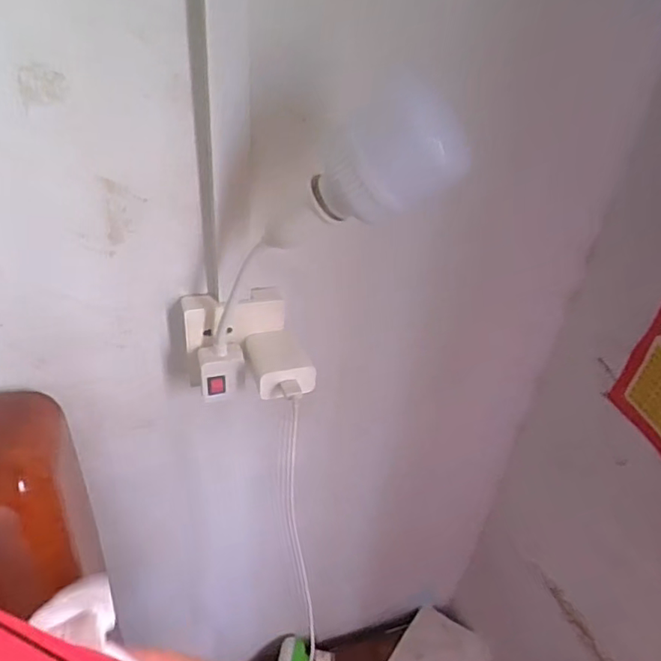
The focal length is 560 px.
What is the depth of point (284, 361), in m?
0.460
